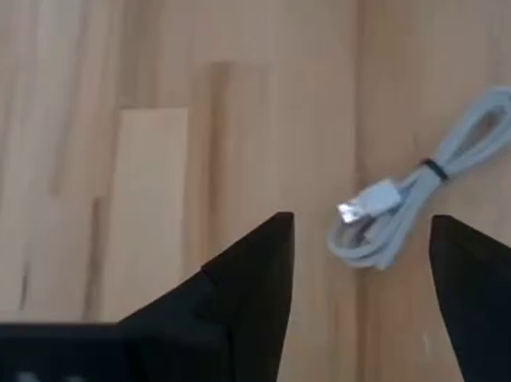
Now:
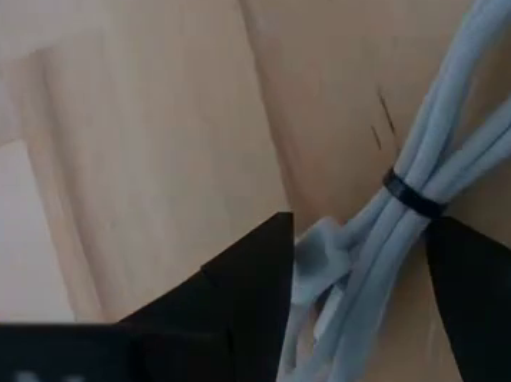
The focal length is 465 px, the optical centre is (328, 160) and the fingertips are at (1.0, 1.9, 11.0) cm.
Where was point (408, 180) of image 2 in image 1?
[438, 163]
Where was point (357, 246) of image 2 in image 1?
[406, 191]
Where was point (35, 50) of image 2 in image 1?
[220, 61]
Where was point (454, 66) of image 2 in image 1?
[470, 121]
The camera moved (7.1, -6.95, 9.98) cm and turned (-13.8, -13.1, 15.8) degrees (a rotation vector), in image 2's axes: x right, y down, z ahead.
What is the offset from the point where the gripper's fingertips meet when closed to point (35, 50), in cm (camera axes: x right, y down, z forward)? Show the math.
Match in image 1: (220, 61)
Lens distortion: small
Without the rotation = (220, 61) rotated by (13.8, 13.1, -15.8) degrees = (284, -37)
Shift in x = 284 - 35 = 249 px
Pixels from centre = 284 - 328 = -44 px
Depth = (focal length * move right - pixels from centre * move ahead) / shift = (465 * 7.1 - (-44) * 9.98) / 249 = (3301.5 - (-439.12)) / 249 = 3740.62 / 249 = 15.0 cm
Right of the camera: about -9.6 cm
Down from the camera: about -3.6 cm
From the fingertips = (right, down, depth) - fingertips = (-9.6, -3.6, 15.0) - (1.0, 1.9, 11.0) = (-10.6, -5.5, 4.0) cm
Is that point where the fingertips would close? no
